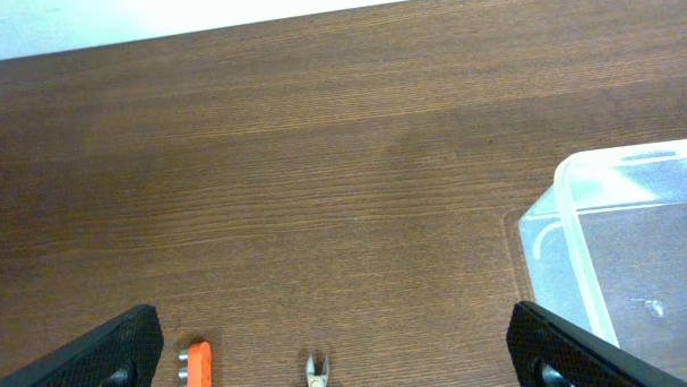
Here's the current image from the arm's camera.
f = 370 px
The camera is separated from pixel x=414, y=91 by 36.4cm.
The estimated distance from pixel x=388, y=25 to pixel x=264, y=309 is 31.5cm.
The estimated depth of pixel x=16, y=105 from the camera is 40.8cm.
The camera is separated from pixel x=388, y=25 by 39.7cm.
Pixel x=286, y=46 has a depth from the camera of 40.0cm.
